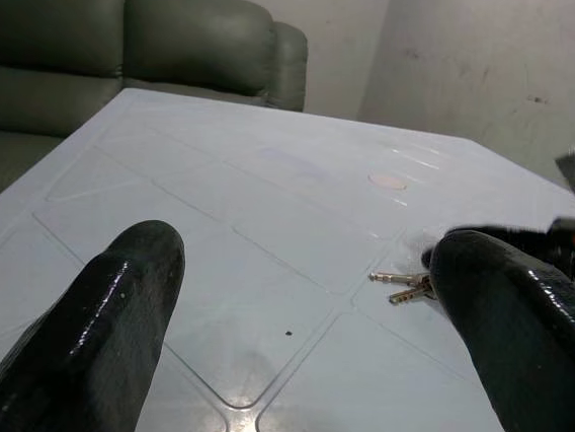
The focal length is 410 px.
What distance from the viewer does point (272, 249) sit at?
320mm

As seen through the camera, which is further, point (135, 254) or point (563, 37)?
point (563, 37)

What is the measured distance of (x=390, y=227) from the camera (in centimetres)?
40.7

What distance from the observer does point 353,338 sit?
0.796 feet

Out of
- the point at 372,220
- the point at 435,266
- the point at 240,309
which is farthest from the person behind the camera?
the point at 372,220

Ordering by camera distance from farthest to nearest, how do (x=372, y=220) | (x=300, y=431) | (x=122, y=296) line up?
(x=372, y=220), (x=300, y=431), (x=122, y=296)

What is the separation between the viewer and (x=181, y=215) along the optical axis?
34.4 cm

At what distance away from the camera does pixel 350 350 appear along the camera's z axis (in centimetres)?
23.3

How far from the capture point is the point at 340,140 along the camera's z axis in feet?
2.35

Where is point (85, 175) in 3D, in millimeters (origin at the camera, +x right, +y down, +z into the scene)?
(-189, -37, 381)

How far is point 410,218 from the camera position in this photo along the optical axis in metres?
0.44

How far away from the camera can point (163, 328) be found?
0.291 ft

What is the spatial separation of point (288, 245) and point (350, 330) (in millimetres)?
100

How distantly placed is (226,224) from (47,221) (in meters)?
0.13

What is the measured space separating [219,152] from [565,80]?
34.54 inches

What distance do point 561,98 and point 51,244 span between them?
3.578 feet

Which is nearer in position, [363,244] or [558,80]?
[363,244]

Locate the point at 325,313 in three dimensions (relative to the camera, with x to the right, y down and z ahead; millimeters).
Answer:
(24, 61, 258)

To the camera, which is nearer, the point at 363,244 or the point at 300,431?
the point at 300,431

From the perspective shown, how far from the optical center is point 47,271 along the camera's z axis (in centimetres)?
24.3

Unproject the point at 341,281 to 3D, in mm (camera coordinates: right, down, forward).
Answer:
(39, 47, 297)

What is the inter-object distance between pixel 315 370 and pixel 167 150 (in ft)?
1.18
